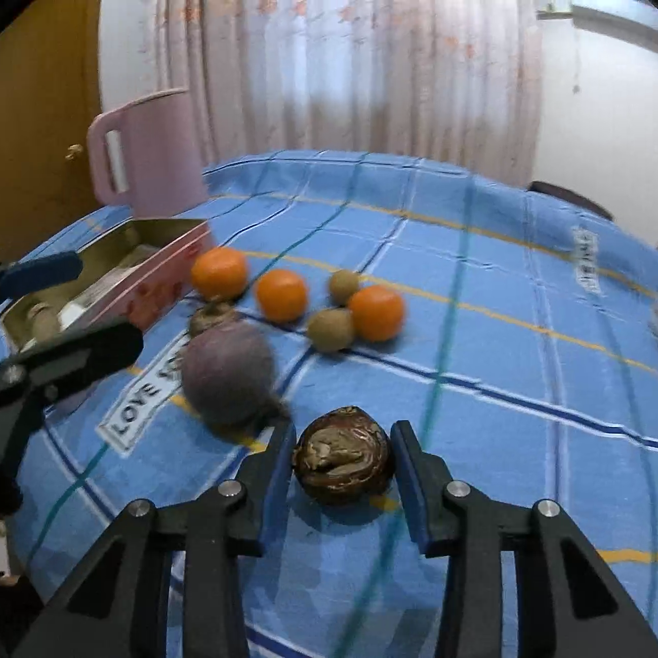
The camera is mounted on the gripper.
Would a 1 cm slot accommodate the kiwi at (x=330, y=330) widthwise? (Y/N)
N

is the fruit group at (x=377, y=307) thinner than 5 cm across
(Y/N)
Y

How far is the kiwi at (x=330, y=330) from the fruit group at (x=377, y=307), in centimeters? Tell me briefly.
Looks like 3.1 cm.

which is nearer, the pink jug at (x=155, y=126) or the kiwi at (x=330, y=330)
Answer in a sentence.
It looks like the kiwi is nearer.

